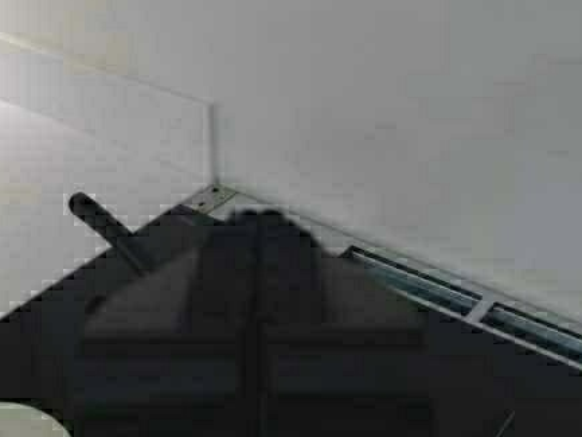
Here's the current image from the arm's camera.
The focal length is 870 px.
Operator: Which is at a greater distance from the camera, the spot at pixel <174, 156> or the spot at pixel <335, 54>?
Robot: The spot at pixel <174, 156>, by depth.
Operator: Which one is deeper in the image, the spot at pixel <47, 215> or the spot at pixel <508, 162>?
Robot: The spot at pixel <47, 215>.
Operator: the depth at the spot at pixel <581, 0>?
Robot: Around 682 millimeters.
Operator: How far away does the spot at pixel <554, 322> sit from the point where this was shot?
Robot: I'd say 830 millimeters.
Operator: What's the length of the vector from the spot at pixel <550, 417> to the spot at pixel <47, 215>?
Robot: Straight line: 595 millimeters.
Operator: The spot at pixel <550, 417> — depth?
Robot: Approximately 731 millimeters.
